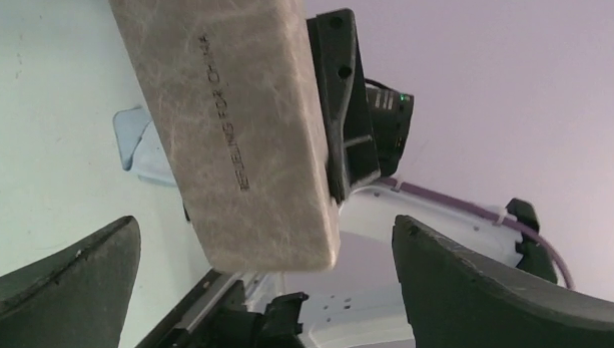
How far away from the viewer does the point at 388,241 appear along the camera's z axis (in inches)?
16.16

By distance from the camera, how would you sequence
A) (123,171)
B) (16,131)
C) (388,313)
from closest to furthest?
(16,131) < (123,171) < (388,313)

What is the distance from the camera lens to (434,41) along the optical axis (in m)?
0.735

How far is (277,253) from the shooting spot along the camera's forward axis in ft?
0.656

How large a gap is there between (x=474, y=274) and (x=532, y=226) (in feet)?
1.216

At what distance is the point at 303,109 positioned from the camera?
6.55 inches

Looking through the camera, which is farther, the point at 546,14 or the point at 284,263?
the point at 546,14

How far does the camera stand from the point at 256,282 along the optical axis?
0.767 m

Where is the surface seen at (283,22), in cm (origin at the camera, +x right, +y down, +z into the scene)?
(-0.8, -5.4, 15.2)

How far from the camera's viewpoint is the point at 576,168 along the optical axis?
741mm

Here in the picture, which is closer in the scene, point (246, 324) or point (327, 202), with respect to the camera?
point (327, 202)

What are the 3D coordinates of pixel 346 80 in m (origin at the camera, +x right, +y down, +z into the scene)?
(0.021, -0.051, 0.240)

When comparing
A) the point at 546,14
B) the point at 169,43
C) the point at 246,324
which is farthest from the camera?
the point at 546,14

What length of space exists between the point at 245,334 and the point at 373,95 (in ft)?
1.246

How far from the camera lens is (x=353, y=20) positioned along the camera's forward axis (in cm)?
25.2

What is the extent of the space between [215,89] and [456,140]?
2.208 feet

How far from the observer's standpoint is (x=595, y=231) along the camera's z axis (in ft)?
2.497

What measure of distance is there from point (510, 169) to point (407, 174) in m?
0.169

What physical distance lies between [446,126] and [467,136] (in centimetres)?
3.9

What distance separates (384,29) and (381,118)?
0.461 metres

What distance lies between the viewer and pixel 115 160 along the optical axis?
0.420 m

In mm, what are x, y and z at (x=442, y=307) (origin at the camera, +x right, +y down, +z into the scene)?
(33, 33, 109)

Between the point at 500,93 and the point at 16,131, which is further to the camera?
the point at 500,93
